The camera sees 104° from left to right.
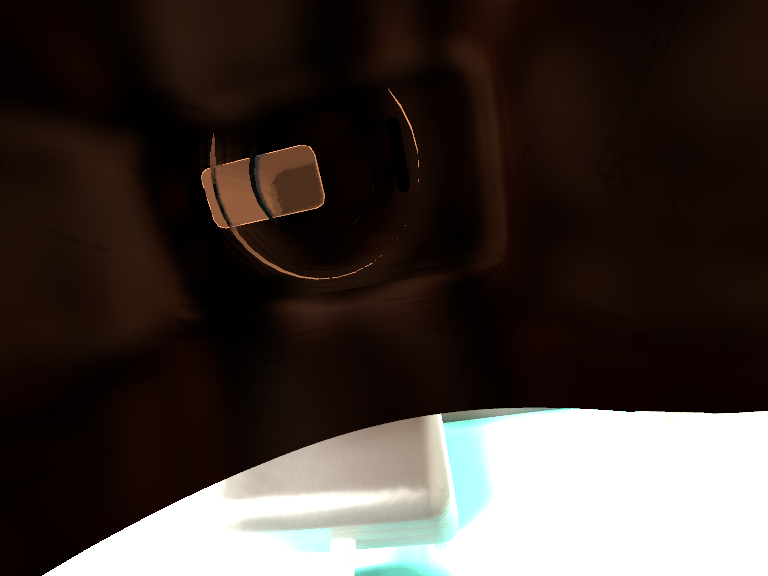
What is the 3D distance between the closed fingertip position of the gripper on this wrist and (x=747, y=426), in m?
0.224

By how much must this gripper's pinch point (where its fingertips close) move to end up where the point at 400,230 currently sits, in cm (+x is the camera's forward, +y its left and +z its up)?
(-9.7, -0.5, -1.2)

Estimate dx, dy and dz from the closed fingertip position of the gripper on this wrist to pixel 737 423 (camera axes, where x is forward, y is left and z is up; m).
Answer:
(0.009, -0.196, -0.098)

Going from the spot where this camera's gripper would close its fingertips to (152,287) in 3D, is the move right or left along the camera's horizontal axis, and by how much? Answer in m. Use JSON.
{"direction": "left", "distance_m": 0.043}

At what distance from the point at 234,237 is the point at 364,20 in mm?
45

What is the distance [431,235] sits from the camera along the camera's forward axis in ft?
0.198

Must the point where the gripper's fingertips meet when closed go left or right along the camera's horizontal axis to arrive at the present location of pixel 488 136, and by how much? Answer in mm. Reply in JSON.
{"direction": "right", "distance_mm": 19}

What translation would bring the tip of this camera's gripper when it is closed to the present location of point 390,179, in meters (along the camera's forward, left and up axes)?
(-0.099, -0.003, -0.002)

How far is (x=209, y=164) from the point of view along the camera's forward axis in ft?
0.200

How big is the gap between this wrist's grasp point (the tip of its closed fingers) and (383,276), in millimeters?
99

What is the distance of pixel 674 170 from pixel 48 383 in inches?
2.62

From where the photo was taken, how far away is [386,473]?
0.037 m

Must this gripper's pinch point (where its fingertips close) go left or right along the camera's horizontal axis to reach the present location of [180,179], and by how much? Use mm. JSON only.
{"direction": "left", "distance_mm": 40}

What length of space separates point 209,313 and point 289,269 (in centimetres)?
1.9

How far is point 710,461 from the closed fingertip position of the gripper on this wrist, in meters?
0.216

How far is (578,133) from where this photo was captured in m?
0.029

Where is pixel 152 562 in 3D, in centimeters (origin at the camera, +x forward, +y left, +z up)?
(5.4, 4.1, -4.9)
